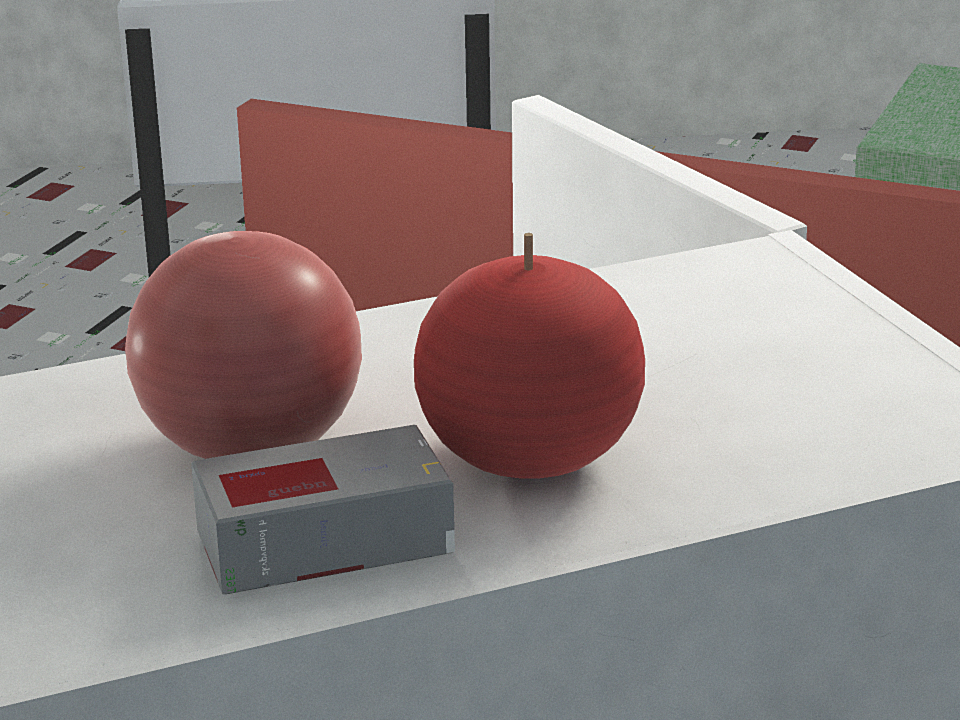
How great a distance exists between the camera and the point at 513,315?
0.548 metres

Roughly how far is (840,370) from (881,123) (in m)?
2.175

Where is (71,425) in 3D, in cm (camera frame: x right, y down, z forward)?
(-12.2, 2.0, 61.4)

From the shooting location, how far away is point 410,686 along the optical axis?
531mm

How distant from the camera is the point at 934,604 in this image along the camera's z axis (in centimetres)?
59.2

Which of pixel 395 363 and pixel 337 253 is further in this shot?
pixel 337 253

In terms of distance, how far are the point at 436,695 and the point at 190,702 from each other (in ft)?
0.219

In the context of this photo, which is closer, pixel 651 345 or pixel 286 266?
pixel 286 266

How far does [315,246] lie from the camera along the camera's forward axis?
138.7cm

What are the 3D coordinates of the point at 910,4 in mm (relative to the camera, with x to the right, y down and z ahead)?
(889, -734, 4231)

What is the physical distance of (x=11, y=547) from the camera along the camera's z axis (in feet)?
1.809

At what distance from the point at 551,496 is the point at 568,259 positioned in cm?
30.6

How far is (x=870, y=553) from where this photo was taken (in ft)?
1.883

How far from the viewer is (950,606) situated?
595 millimetres

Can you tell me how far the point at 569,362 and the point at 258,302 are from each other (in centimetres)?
8.5

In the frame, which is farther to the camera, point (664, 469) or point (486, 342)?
point (664, 469)

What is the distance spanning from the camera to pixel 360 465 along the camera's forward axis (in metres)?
0.543
